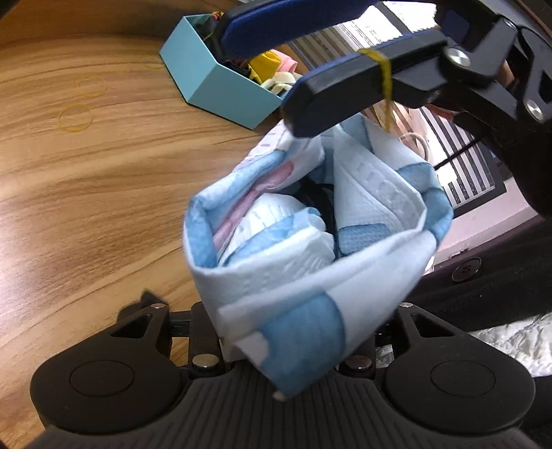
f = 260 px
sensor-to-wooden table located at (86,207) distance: 23.2 cm
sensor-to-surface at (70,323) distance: 17.7 cm
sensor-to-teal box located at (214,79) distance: 34.0 cm
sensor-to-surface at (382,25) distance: 38.7 cm
